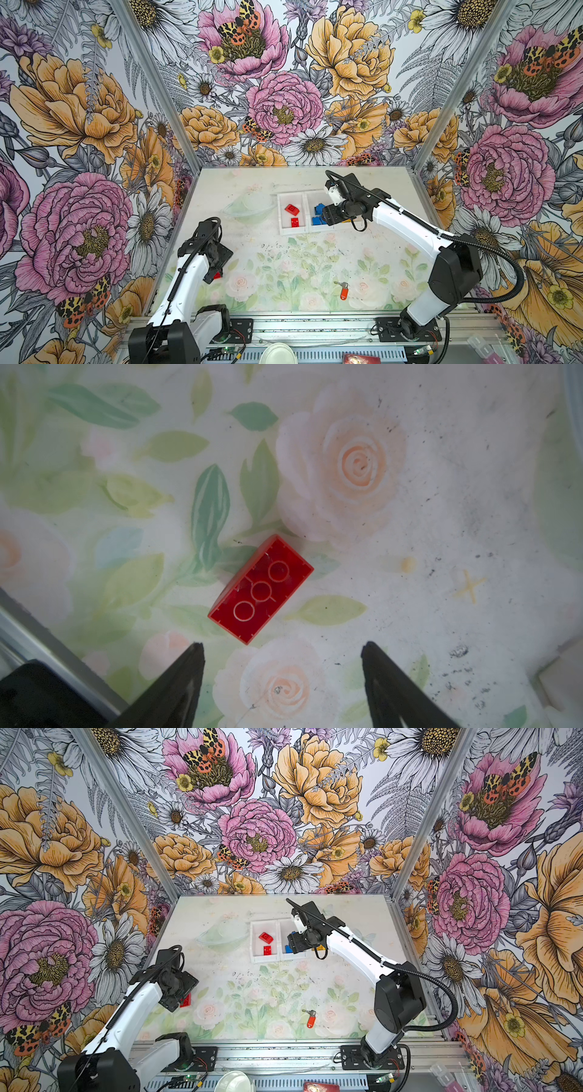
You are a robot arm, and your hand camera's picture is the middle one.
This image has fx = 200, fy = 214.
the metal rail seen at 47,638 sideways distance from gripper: 15.9 centimeters left.
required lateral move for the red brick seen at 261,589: Left.
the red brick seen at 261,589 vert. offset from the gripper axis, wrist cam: 0.7 centimeters up.
